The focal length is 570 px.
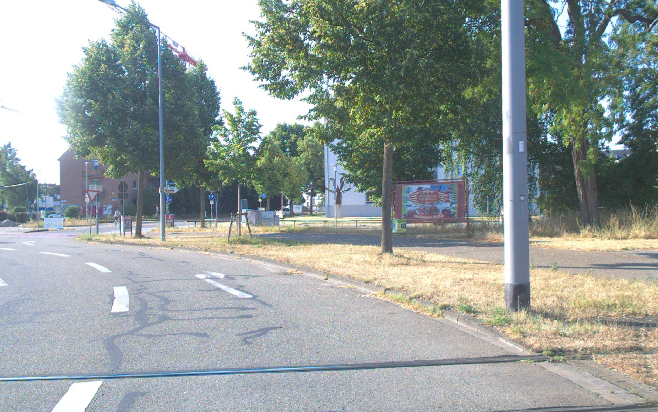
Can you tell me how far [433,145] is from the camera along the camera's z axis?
27252 millimetres

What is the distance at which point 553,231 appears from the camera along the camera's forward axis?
70.0 ft

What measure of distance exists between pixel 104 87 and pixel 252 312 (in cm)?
2305

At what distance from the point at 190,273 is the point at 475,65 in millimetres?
8266

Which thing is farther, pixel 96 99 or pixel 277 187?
pixel 277 187

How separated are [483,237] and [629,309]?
45.0ft

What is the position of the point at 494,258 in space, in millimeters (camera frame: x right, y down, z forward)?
(4664, 1406, 15967)

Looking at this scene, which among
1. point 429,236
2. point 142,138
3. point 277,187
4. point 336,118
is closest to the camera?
point 336,118

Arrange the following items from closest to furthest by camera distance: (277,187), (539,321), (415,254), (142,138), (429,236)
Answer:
(539,321) < (415,254) < (429,236) < (142,138) < (277,187)

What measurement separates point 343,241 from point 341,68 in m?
12.3

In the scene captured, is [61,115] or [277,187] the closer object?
[61,115]

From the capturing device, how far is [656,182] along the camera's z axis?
29.7m

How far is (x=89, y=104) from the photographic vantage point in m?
26.9

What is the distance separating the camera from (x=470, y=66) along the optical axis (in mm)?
12813

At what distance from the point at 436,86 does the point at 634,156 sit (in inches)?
759

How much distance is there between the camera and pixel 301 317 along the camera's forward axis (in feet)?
26.5

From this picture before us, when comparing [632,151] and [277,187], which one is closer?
[632,151]

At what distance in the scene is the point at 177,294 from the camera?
34.2 ft

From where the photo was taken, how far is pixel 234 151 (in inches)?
927

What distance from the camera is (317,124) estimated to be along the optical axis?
17.1 meters

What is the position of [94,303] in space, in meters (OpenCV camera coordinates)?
(-3.90, 1.54, 9.42)

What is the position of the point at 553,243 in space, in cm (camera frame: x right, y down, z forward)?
(780, 122, 1959)

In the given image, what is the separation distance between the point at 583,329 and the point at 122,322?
6054mm
